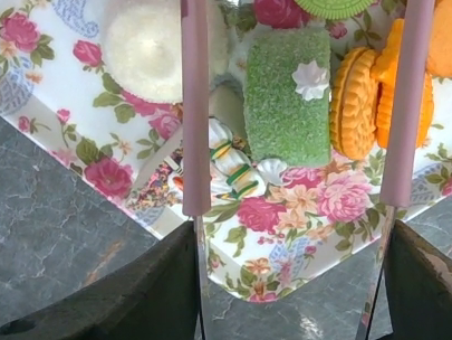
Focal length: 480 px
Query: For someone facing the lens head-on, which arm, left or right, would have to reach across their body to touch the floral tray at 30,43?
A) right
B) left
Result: B
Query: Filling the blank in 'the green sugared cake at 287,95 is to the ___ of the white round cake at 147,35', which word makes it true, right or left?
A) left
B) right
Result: B
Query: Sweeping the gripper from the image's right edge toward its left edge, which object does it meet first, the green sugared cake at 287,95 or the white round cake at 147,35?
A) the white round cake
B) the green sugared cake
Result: B
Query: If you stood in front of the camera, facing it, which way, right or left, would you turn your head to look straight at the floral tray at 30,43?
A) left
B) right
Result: B
